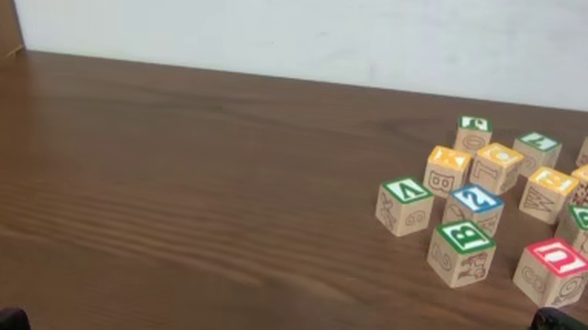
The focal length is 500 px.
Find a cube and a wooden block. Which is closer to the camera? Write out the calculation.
Cube: at (461, 247), depth ≈ 31.8 cm
Wooden block: at (403, 207), depth ≈ 35.8 cm
Depths: 31.8 < 35.8
Closer: cube
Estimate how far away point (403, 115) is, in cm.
54.5
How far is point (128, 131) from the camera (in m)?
0.508
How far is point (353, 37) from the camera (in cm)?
59.1
